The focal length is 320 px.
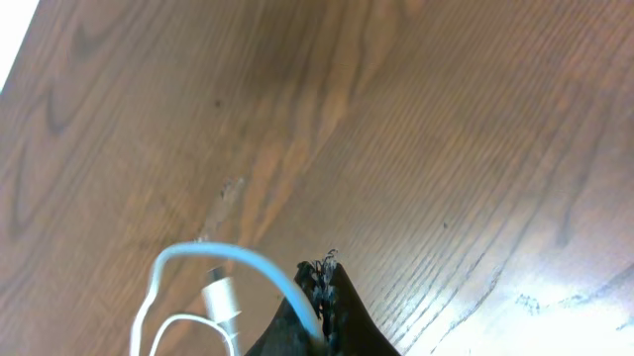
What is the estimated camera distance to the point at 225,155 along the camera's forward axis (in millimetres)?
288

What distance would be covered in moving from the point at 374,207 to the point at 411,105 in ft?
0.271

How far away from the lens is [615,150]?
0.679ft

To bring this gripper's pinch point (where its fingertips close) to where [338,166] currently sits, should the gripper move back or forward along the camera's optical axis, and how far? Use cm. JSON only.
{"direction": "forward", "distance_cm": 16.5}

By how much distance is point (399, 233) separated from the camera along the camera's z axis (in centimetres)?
24.9

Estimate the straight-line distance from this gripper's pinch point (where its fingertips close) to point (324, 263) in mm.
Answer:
175

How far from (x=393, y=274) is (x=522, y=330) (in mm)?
96

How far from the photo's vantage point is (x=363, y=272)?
25.8cm

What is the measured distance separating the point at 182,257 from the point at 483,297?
0.857 feet

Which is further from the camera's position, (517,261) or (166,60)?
(166,60)

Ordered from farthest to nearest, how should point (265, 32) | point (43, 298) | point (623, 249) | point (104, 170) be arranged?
point (43, 298), point (104, 170), point (265, 32), point (623, 249)

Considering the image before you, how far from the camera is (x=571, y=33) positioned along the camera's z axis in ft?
0.691

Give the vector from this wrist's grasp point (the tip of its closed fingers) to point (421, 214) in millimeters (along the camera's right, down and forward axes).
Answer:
(82, -6, 149)

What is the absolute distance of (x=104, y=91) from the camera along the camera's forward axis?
324mm

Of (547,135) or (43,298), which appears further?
(43,298)

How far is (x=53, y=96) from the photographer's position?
1.130 ft

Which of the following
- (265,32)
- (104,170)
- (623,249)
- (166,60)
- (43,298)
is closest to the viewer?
(623,249)

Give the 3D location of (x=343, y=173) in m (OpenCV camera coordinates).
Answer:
(0.023, -0.002, 0.259)

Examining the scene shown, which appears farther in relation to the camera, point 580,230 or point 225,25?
point 225,25

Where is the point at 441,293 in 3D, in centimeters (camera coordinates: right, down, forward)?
(9.6, 8.9, 24.2)

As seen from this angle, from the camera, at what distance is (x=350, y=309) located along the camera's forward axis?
66 millimetres

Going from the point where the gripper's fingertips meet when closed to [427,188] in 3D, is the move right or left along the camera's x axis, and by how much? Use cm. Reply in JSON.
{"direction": "right", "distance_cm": 8.5}

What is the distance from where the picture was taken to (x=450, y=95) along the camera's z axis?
233 mm

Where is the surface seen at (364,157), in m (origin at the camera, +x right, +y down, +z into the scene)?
(0.039, -0.015, 0.253)

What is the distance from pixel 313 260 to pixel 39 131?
33.8 centimetres

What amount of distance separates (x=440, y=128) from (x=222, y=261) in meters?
0.219

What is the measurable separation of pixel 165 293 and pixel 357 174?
0.732 ft
